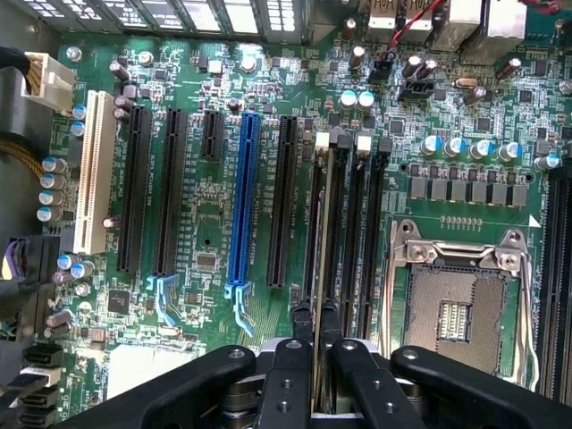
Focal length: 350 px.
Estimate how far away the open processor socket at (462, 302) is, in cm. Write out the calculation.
Actual span ≈ 7.7 cm
Opposite edges: (382, 297), (530, 308)
Span in the image = √((530 - 382)² + (308 - 297)²) = 148 px
Distance = focal length × actual span / span in the image = 350 × 7.7 / 148 = 18.2 cm
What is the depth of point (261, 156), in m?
0.194
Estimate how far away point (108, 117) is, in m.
0.186
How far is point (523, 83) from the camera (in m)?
0.187
